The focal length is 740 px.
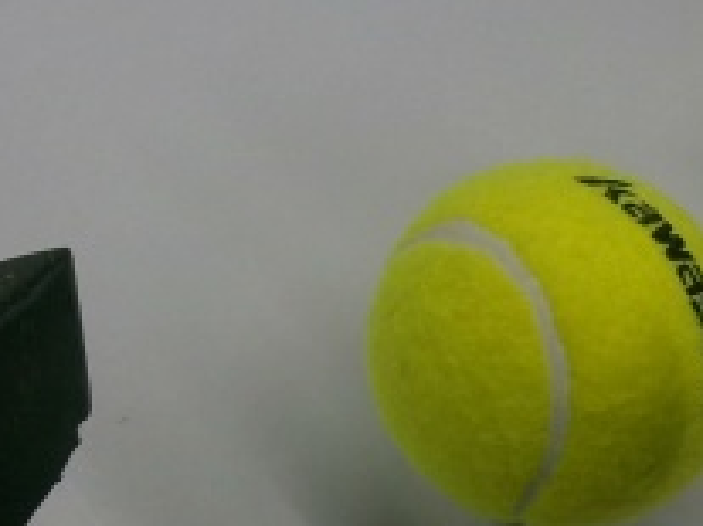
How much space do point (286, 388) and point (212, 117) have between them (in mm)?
81

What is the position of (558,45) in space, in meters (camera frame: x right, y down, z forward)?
(0.062, -0.065, 0.214)

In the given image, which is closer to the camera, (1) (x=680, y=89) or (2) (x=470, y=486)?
(2) (x=470, y=486)

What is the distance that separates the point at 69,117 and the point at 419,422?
0.455 feet

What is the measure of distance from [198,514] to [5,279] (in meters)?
0.089

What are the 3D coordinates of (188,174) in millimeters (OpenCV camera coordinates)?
(-42, -23, 194)

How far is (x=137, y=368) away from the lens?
0.169 metres

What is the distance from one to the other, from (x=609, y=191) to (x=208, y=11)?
0.150m

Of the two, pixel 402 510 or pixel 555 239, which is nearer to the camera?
pixel 555 239

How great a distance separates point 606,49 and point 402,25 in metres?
0.061

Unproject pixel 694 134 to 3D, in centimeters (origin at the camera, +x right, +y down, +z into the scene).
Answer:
(9.4, -3.6, 19.8)

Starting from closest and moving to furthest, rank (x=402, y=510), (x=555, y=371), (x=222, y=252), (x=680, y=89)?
(x=555, y=371) → (x=402, y=510) → (x=222, y=252) → (x=680, y=89)

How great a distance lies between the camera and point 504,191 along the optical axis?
0.392 ft

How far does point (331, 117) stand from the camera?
0.664 ft

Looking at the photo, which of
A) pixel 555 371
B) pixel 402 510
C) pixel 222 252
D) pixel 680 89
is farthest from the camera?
pixel 680 89

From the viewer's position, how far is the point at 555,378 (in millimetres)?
106

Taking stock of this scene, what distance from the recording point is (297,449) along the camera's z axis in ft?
0.524

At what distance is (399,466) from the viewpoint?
15.7 centimetres

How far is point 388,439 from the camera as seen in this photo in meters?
0.160

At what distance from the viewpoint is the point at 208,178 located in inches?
7.62

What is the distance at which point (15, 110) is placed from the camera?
205 mm

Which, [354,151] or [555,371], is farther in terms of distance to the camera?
[354,151]
